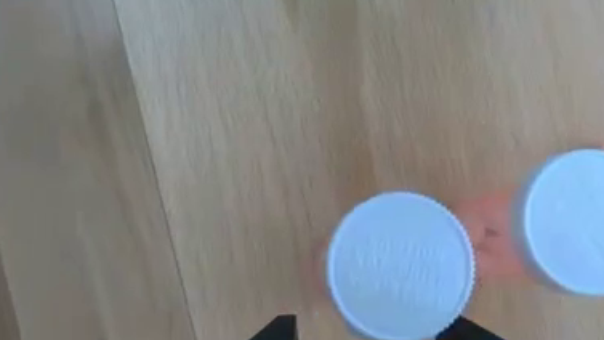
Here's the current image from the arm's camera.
If a tool sweeps the bottle located at <566, 234> leftward in the camera image, does the bottle located at <566, 234> get closer to the white cap located at <399, 255>?
Answer:
Yes.
If a box is put right beside the white cap located at <399, 255> on its left-hand side in the picture, is it horizontally closer to the bottle located at <566, 234> than the white cap located at <399, 255> is?
Answer:
No.
